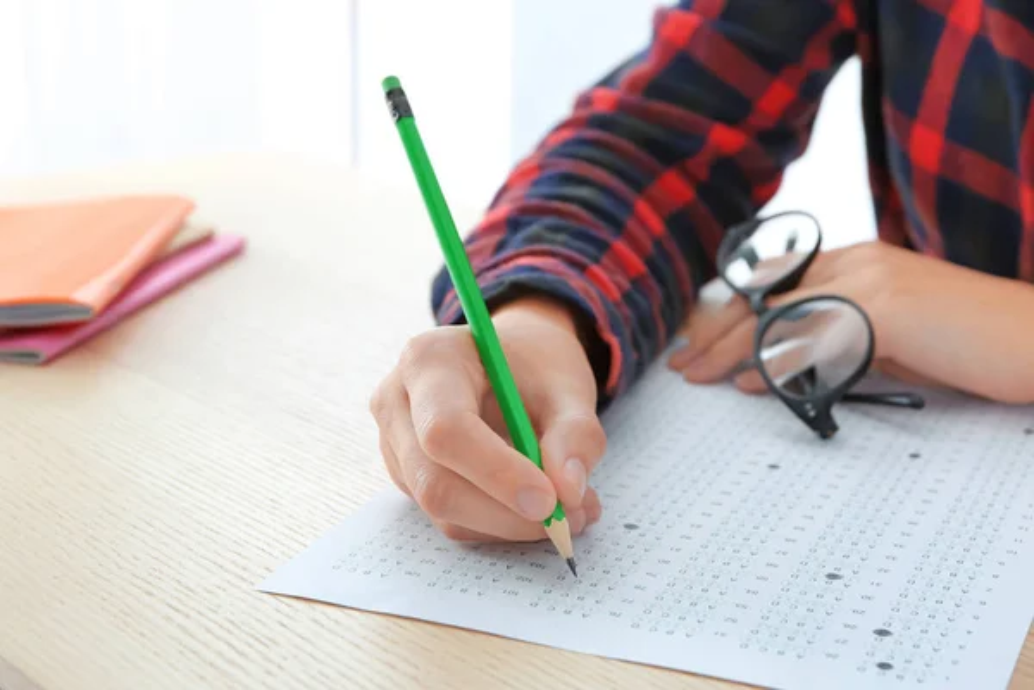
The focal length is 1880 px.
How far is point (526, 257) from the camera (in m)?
0.78
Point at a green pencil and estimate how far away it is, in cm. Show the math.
Pixel: (471, 301)
Opposite edges: (388, 80), (574, 573)
Size in pixels = sqrt((574 - 388)^2 + (573 - 80)^2) = 527 px
True size: about 18.1 cm
Distance from the camera = focal length * true size / size in pixels = 1880 * 18.1 / 527 = 64.6 cm
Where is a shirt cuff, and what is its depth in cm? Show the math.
Pixel: (566, 290)
Opposite edges: (443, 269), (633, 352)
Size in pixels = sqrt((633 - 443)^2 + (352 - 269)^2) = 207 px
True size: about 8.3 cm
Distance from the camera = focal length * true size / size in pixels = 1880 * 8.3 / 207 = 75.4 cm
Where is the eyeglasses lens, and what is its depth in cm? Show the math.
Pixel: (815, 347)
Opposite edges: (766, 371), (865, 321)
Size in pixels = sqrt((865 - 766)^2 + (371 - 321)^2) = 111 px
True size: about 4.6 cm
Distance from the camera = focal length * true size / size in pixels = 1880 * 4.6 / 111 = 77.9 cm
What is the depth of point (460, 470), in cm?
63.2
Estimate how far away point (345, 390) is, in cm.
77.2
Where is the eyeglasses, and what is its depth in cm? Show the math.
Pixel: (803, 326)
Opposite edges: (748, 221), (836, 430)
Size in pixels = sqrt((836 - 748)^2 + (430 - 221)^2) = 227 px
True size: about 9.3 cm
Distance from the camera = focal length * true size / size in pixels = 1880 * 9.3 / 227 = 77.0 cm
